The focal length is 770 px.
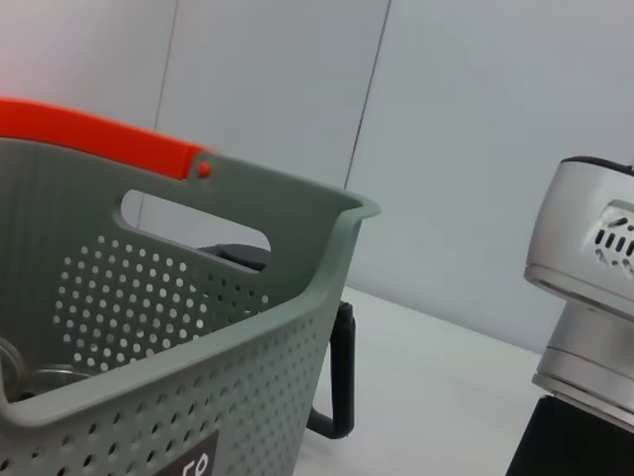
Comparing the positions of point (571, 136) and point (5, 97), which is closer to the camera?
point (5, 97)

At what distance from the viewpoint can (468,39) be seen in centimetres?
86.7

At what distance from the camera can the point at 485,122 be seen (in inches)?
34.20

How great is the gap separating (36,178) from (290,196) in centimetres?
16.7

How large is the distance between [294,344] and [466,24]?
2.044ft

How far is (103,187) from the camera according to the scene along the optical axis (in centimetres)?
48.2

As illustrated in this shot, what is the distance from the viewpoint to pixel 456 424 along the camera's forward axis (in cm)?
61.7

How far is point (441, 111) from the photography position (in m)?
0.888

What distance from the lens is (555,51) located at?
82.9 cm

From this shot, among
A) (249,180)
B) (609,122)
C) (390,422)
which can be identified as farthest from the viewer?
(609,122)

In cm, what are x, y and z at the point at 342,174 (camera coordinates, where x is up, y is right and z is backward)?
(7.8, 3.1, -94.4)

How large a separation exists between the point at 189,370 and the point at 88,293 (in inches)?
10.37

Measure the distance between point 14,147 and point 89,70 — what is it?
0.093 metres

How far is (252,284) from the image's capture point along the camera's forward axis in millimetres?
451

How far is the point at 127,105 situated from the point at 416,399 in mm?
331

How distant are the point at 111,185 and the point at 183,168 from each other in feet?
0.165

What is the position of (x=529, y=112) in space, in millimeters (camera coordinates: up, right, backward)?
(137, 231, -848)

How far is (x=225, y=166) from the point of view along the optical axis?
1.496 feet

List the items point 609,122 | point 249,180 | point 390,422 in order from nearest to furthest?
point 249,180
point 390,422
point 609,122

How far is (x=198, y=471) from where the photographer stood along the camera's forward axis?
0.285 m

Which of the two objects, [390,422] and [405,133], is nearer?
[390,422]

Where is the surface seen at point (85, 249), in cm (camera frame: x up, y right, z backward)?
(-0.7, -14.5, -48.8)

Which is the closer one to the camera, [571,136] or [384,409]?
[384,409]
